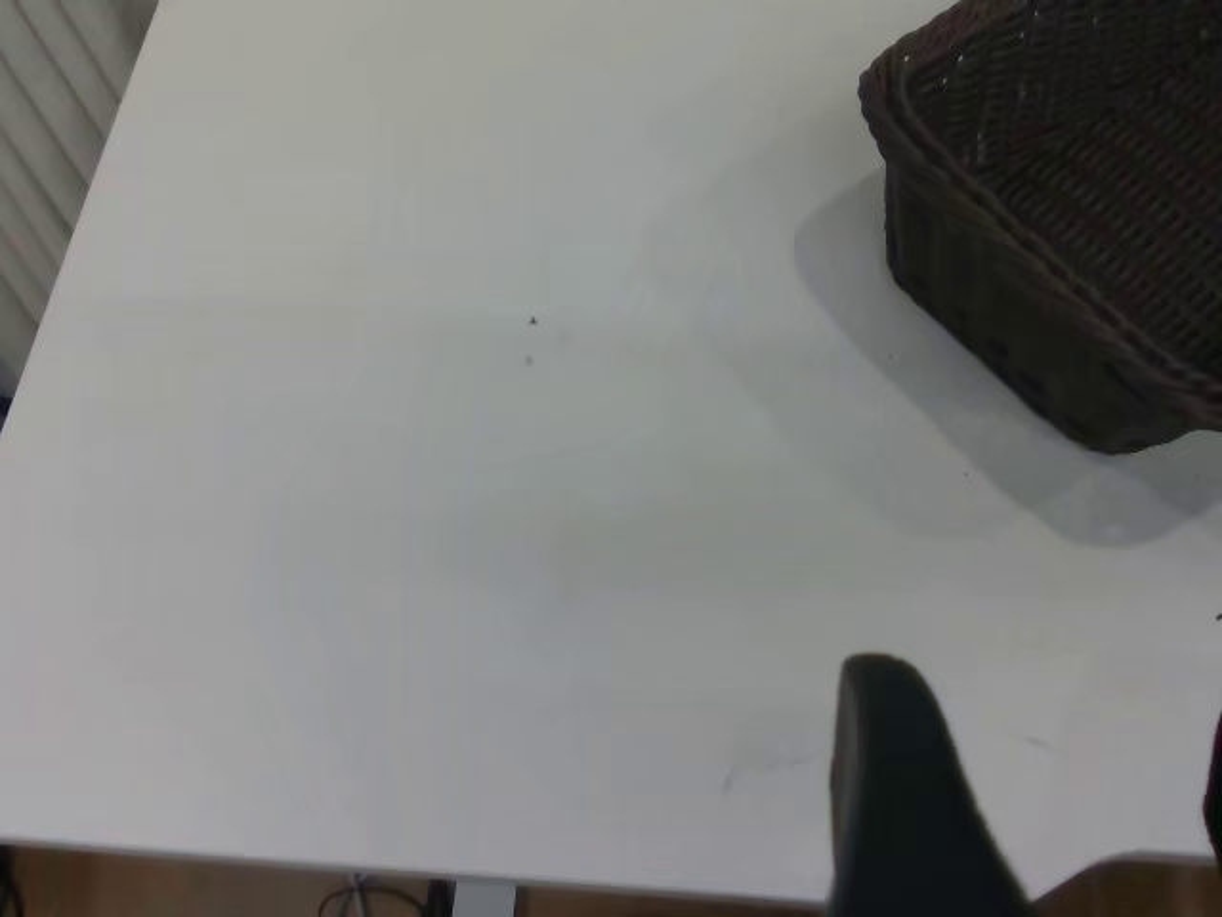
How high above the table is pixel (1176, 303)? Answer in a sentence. Its height is 0.9 inches.
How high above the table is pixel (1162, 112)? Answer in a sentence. Its height is 0.8 inches.
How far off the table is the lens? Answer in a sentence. The camera is at 16.6 inches.
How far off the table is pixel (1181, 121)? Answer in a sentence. It's 0.7 inches up.
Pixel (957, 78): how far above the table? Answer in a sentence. Its height is 3.1 inches.
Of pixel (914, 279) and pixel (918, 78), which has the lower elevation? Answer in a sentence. It's pixel (914, 279).
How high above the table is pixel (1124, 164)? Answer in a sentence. Its height is 0.7 inches.
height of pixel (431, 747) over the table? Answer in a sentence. It's 0.0 inches up.
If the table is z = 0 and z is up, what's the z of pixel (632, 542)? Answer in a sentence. It's 0.0 inches up.
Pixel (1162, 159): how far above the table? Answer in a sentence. It's 0.7 inches up.
